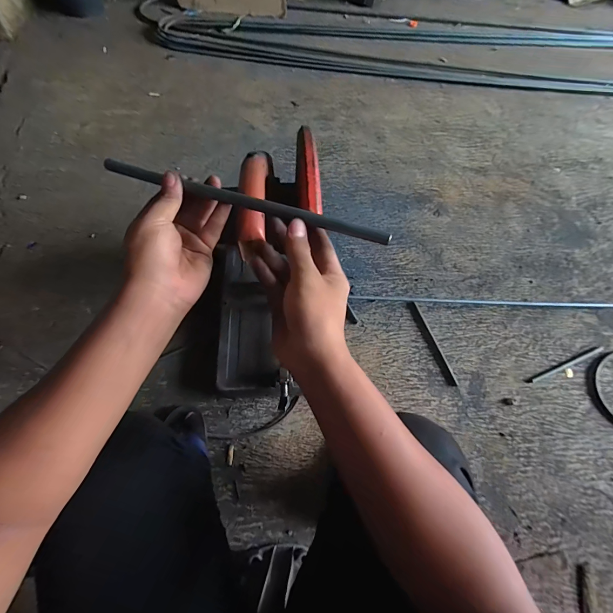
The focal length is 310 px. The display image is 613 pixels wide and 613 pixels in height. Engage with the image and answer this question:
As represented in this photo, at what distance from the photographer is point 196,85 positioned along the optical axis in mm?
1241

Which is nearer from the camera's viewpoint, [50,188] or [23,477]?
[23,477]

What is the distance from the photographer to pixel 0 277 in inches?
36.04

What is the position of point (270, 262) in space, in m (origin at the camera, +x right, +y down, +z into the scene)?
(-0.034, -0.042, 0.293)

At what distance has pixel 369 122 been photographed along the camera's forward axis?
1.228 metres

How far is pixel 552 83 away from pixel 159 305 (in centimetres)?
199.4

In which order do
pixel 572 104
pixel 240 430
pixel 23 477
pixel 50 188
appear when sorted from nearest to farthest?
pixel 23 477
pixel 240 430
pixel 50 188
pixel 572 104

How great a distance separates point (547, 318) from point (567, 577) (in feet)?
1.968

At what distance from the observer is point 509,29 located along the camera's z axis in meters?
1.599

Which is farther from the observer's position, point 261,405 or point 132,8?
point 132,8

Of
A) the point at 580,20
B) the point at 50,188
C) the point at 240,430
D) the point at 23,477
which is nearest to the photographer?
the point at 23,477

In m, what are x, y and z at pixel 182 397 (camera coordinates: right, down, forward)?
(-0.305, 0.225, 0.756)

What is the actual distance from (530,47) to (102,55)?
77.85 inches

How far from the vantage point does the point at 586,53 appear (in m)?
1.470

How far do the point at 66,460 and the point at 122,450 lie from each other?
10.1cm

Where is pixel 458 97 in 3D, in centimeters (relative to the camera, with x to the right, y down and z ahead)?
(64.8, -89.0, 130.1)

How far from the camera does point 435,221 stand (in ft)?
3.369

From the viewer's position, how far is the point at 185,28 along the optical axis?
1415mm

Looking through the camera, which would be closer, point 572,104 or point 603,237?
point 603,237

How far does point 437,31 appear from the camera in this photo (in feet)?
5.166

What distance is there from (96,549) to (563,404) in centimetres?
98.2

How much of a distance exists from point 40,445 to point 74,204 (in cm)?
106.1

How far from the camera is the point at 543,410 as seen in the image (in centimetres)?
77.4
